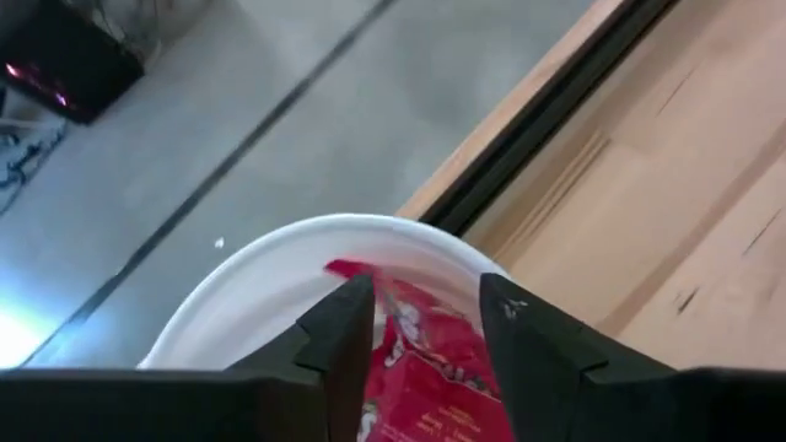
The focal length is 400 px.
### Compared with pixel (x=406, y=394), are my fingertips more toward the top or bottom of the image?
Top

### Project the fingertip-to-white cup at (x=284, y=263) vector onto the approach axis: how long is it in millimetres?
Around 32 mm

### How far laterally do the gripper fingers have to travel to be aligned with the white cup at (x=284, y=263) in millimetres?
50 mm left

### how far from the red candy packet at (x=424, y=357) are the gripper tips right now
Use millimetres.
Around 40 mm

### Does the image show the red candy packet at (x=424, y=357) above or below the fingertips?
Below

